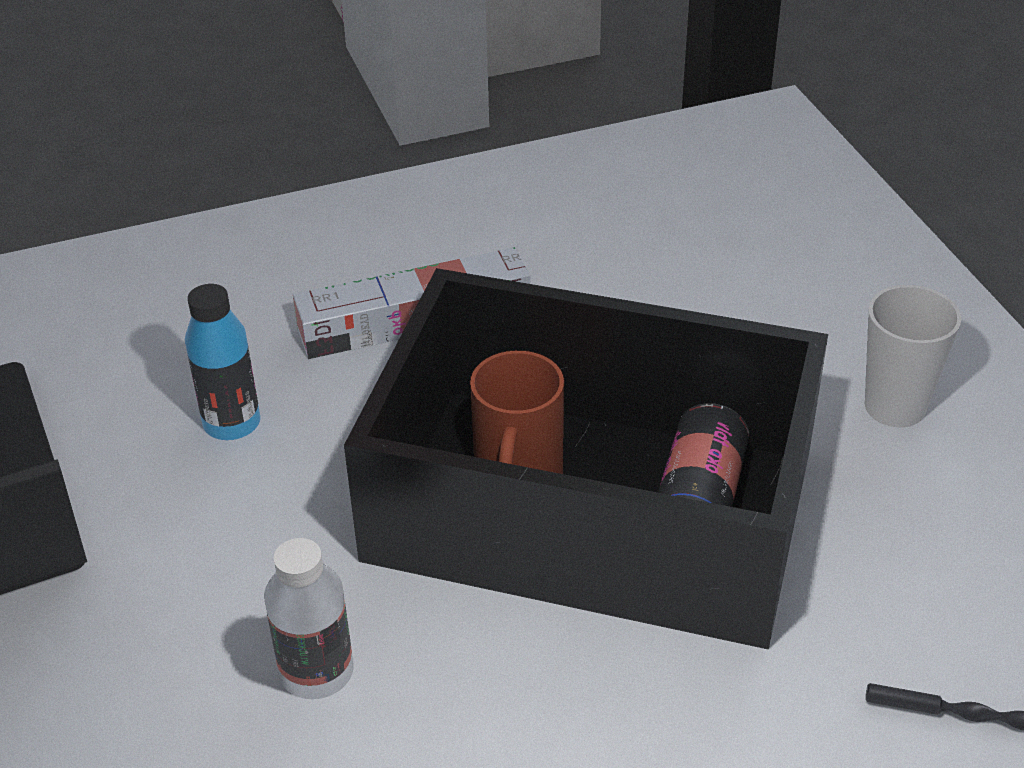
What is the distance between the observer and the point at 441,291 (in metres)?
1.157

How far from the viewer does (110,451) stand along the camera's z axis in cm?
120.5

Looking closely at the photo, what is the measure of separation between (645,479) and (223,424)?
332 millimetres

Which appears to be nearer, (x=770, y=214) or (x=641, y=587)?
(x=641, y=587)

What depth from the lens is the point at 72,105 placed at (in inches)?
115.09

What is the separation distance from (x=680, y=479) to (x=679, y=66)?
2.051 m

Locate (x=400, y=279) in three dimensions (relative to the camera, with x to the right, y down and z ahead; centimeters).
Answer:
(-9.4, -8.8, 129.6)

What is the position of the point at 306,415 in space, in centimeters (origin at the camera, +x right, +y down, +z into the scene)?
(-16.5, 2.5, 123.2)

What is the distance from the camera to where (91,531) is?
3.750 ft

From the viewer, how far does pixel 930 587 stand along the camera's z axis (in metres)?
1.090

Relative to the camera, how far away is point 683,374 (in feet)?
3.809

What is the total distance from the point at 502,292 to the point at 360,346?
0.183m

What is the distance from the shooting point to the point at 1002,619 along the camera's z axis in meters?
1.068

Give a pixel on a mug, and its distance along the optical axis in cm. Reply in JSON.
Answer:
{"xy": [522, 428], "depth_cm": 109.7}

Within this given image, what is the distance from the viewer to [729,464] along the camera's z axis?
3.585 ft

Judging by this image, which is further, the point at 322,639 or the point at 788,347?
the point at 788,347

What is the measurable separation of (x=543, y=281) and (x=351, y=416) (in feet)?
0.759

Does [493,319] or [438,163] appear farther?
[438,163]
